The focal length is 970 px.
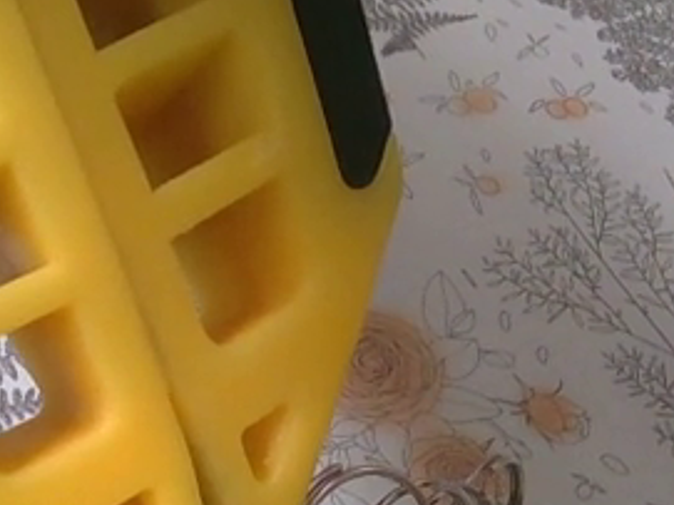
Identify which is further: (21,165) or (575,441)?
(575,441)

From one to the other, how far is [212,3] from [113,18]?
1.3 cm

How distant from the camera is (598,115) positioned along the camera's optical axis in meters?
0.386

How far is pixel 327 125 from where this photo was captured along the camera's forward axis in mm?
76

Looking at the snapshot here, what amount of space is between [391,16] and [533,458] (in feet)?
0.643

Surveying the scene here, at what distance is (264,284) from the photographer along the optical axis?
8.1cm

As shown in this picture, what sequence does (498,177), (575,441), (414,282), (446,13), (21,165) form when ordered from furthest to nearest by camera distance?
(446,13), (498,177), (414,282), (575,441), (21,165)

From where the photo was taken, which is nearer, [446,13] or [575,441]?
[575,441]

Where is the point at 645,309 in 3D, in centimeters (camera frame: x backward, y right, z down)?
(-33.2, 10.0, 1.9)

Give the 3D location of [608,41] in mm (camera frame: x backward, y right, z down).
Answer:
(-415, 110, -86)

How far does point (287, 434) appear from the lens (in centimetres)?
8.0

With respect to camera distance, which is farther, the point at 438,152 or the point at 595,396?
the point at 438,152

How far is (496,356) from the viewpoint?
311mm

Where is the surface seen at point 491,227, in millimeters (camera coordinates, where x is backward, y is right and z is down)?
(-343, 52, -8)

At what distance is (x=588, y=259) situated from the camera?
13.44 inches

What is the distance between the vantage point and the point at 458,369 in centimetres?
30.6

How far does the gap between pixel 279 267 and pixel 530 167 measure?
0.295 m

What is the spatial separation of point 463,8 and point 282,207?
355 millimetres

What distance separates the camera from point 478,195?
351 mm

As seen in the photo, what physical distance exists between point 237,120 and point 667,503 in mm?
252

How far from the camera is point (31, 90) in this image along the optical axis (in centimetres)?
6.1

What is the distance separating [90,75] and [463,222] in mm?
285

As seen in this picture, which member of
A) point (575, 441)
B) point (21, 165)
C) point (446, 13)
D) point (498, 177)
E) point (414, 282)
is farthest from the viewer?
point (446, 13)
